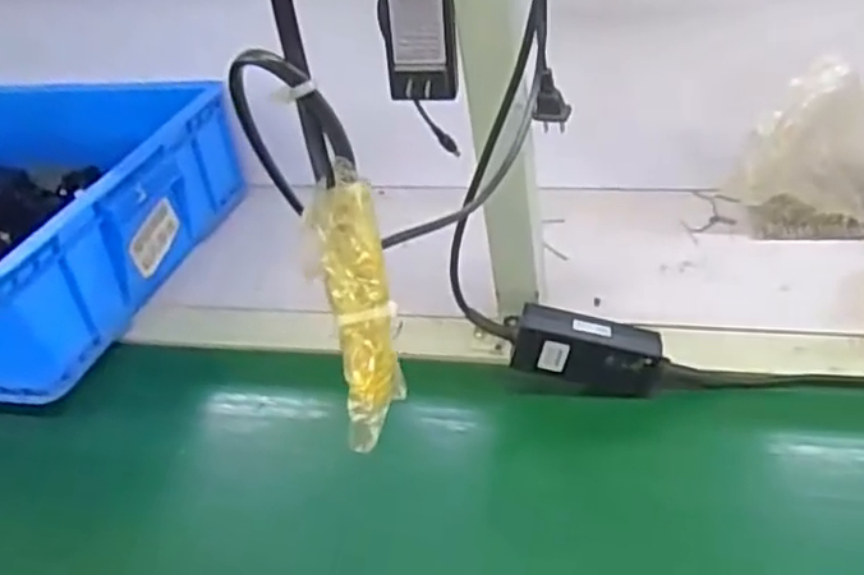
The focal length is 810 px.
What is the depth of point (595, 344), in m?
0.632
